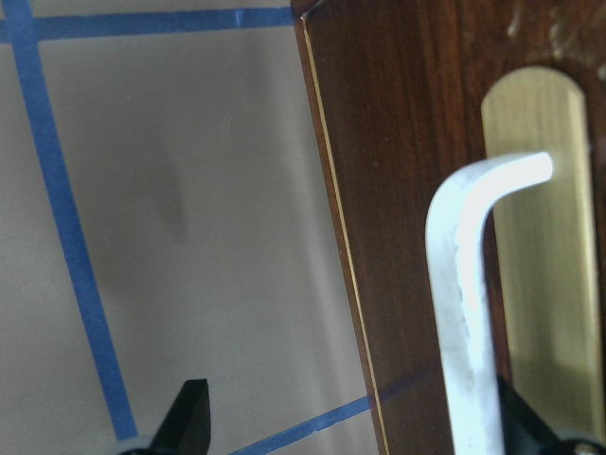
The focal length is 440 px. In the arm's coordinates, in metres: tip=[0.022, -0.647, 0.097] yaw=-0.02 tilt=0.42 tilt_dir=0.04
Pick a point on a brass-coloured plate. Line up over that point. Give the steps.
Brass-coloured plate: at (549, 237)
Spot straight below the gripper: (258, 317)
Error right in the image ≈ 0.037 m
Error up in the image ≈ 0.057 m
Image right, in the arm's axes = (cos(yaw), sin(yaw)) = (cos(-0.02), sin(-0.02)) = (1.000, -0.020)
Image up, in the arm's axes = (-sin(yaw), cos(yaw)) = (0.020, 1.000)
Move = error right × image right + error up × image up = 0.037 × (1.000, -0.020) + 0.057 × (0.020, 1.000) = (0.038, 0.056) m
New position = tip + move = (0.022, -0.647) + (0.038, 0.056) = (0.060, -0.591) m
Distance to move = √(0.038² + 0.056²) = 0.068 m
Lined up before moving (within 0.02 m)? 0.068 ≥ 0.02, so no
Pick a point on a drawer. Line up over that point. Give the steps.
Drawer: at (407, 237)
Spot straight below the gripper: (258, 317)
Error right in the image ≈ 0.048 m
Error up in the image ≈ 0.049 m
Image right, in the arm's axes = (cos(yaw), sin(yaw)) = (cos(-0.02), sin(-0.02)) = (1.000, -0.020)
Image up, in the arm's axes = (-sin(yaw), cos(yaw)) = (0.020, 1.000)
Move = error right × image right + error up × image up = 0.048 × (1.000, -0.020) + 0.049 × (0.020, 1.000) = (0.049, 0.048) m
New position = tip + move = (0.022, -0.647) + (0.049, 0.048) = (0.071, -0.599) m
Distance to move = √(0.049² + 0.048²) = 0.069 m
Lined up before moving (within 0.02 m)? 0.069 ≥ 0.02, so no
